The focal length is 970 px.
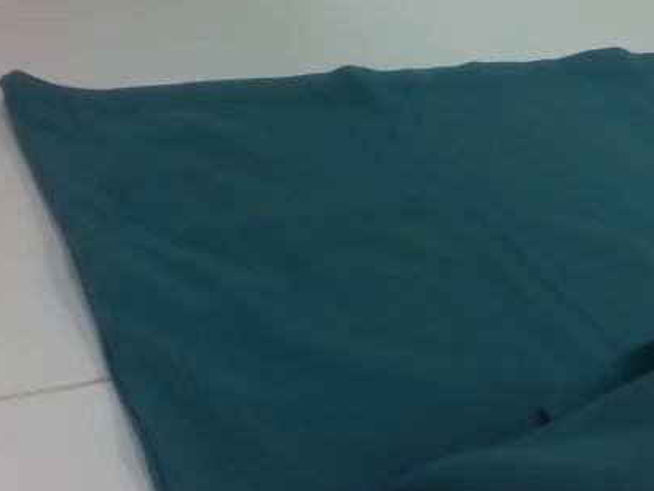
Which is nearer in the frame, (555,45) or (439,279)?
(439,279)

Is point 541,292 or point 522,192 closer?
point 541,292

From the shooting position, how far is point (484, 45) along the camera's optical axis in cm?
62.6

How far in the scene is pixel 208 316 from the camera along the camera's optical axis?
13.42 inches

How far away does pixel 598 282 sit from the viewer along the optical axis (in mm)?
385

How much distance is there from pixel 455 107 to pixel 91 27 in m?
0.219

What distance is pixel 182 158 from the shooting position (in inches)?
17.49

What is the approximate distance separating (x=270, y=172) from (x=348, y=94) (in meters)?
0.107

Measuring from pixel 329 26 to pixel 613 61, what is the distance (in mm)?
180

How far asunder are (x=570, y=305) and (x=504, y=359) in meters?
0.050

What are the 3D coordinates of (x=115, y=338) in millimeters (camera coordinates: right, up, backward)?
(-70, -31, -326)

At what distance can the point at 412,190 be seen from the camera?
439 millimetres

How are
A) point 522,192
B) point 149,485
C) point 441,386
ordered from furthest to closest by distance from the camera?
1. point 522,192
2. point 441,386
3. point 149,485

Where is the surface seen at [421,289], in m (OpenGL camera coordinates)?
(0.036, -0.017, -0.369)

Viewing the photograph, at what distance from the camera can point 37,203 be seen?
40.1cm

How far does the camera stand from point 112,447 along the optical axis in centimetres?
28.4

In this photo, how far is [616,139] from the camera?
51.0 centimetres

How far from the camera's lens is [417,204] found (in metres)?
0.428

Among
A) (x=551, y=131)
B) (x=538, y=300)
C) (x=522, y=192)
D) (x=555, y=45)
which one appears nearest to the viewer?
(x=538, y=300)

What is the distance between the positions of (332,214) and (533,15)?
34.7 centimetres

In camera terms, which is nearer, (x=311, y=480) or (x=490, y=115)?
(x=311, y=480)

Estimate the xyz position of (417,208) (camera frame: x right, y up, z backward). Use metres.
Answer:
(0.039, 0.016, -0.425)

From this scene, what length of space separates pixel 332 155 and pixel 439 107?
0.091 metres
